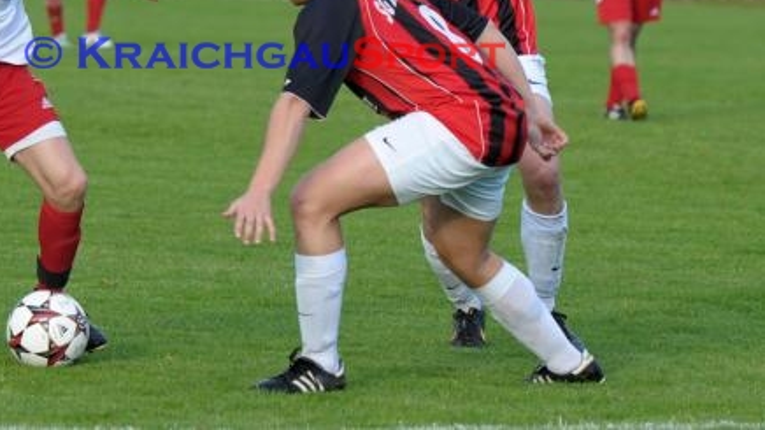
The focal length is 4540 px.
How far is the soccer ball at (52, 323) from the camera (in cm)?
1510.9
